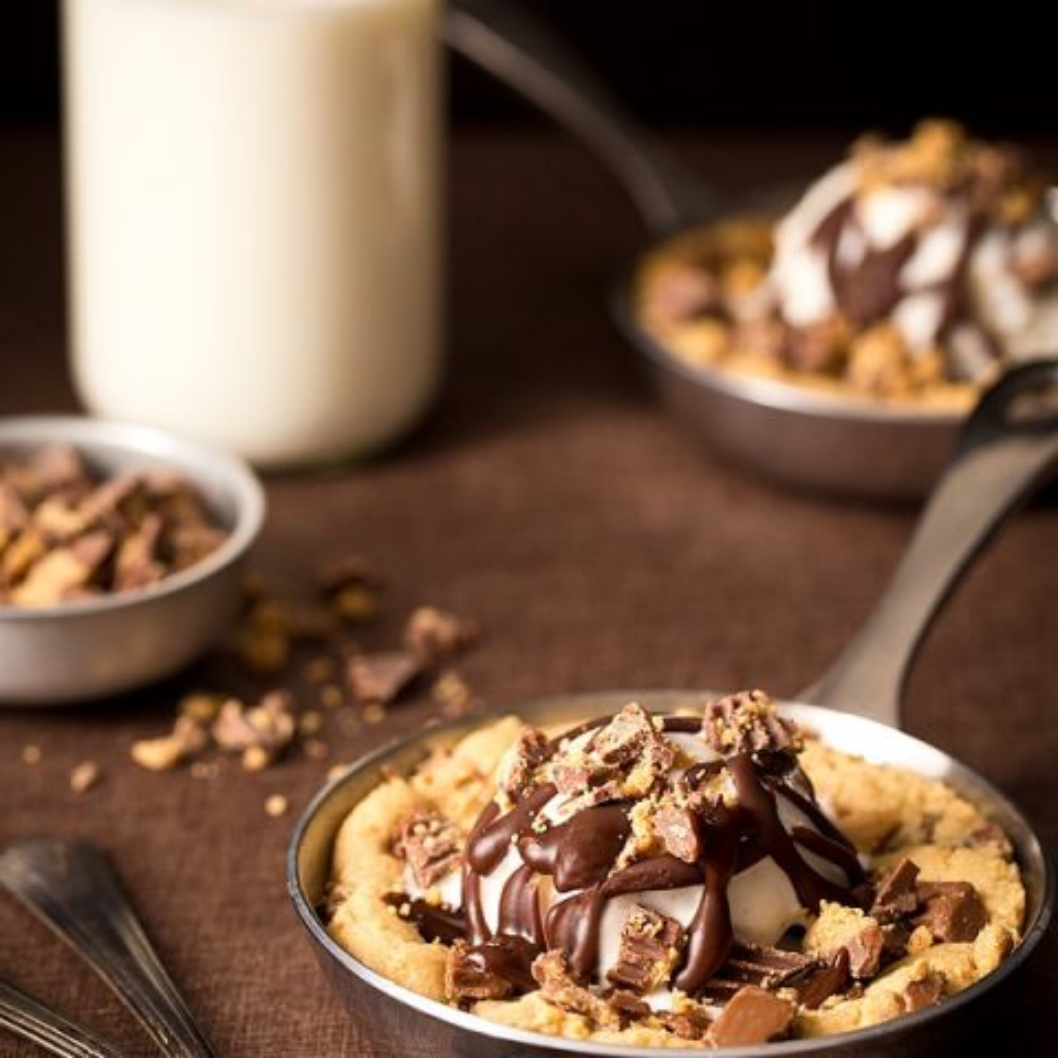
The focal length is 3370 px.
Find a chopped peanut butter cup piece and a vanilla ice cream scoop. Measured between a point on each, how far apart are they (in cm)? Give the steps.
Chopped peanut butter cup piece: pixel (646, 951), depth: about 53.3 cm
Vanilla ice cream scoop: pixel (649, 847), depth: about 53.9 cm
Difference in the image plane: about 1.6 cm
Depth difference = 53.9 - 53.3 = 0.6 cm
Total distance = sqrt(difference in the image plane^2 + depth difference^2) = sqrt(1.6^2 + 0.6^2) = 1.7 cm
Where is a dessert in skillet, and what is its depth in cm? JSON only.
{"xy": [673, 878], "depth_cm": 53.7}
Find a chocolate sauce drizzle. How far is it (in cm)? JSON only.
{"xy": [598, 876], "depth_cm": 54.1}
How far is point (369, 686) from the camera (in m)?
0.696
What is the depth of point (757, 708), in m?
0.563
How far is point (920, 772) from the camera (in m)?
0.603
